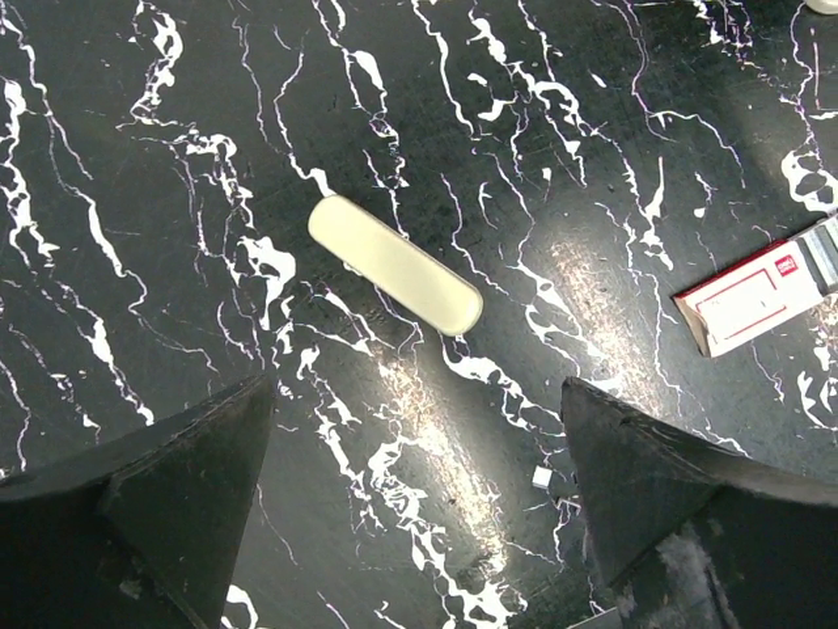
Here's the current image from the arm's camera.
Find the true width of the red-and-white cardboard box. Measure in cm. Format: JSON
=> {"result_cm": 4.0}
What's the distance from my viewpoint to the red-and-white cardboard box in cm? Format: JSON
=> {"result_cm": 28.3}
